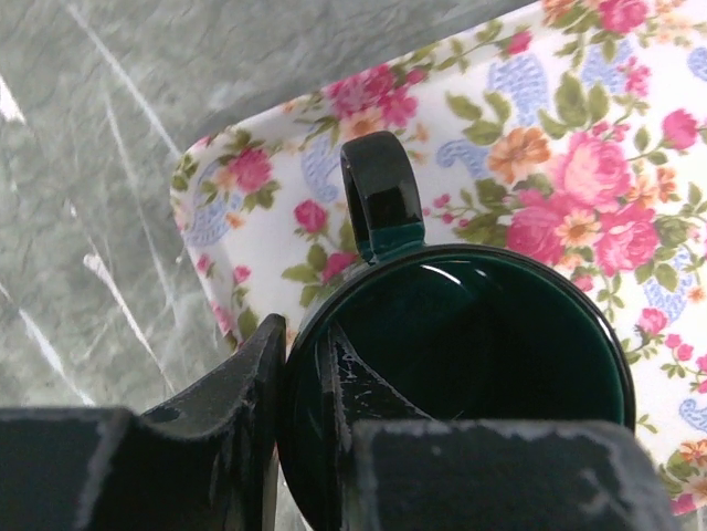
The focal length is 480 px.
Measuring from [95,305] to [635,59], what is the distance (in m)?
0.245

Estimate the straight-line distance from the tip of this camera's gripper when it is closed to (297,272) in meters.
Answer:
0.052

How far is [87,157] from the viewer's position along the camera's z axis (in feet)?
0.627

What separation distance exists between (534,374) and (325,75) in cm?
13.7

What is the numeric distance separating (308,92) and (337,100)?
0.018m

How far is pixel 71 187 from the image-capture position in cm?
19.2

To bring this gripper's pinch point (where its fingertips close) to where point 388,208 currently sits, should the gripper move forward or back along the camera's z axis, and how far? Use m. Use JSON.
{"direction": "back", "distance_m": 0.024}

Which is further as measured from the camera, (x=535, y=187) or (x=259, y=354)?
(x=535, y=187)

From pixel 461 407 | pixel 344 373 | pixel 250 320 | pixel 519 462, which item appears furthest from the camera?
pixel 250 320

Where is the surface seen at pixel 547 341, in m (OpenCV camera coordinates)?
(0.057, 0.022, 0.144)

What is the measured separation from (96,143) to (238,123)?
0.060 meters

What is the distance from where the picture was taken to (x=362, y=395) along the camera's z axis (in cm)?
8.5

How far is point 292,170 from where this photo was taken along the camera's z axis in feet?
0.636

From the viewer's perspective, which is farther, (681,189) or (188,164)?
(681,189)

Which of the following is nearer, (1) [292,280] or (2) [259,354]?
(2) [259,354]

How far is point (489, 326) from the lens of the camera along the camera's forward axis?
167 mm

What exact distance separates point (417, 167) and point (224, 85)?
0.085 metres

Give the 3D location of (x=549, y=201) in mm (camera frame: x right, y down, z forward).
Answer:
(80, -26, 201)

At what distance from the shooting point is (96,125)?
7.49 inches

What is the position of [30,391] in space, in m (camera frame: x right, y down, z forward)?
(-0.142, 0.055, 0.199)

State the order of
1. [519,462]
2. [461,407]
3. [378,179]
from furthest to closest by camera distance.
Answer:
[461,407] > [378,179] > [519,462]

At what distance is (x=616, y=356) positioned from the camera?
0.123m

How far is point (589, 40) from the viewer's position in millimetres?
196

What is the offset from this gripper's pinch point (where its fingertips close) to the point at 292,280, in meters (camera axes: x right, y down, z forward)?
(-0.011, -0.012, 0.050)

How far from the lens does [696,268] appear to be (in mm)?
208

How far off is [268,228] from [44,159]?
0.098 m

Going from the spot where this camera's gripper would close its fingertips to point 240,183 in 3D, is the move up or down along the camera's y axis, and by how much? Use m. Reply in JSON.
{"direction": "up", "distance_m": 0.052}
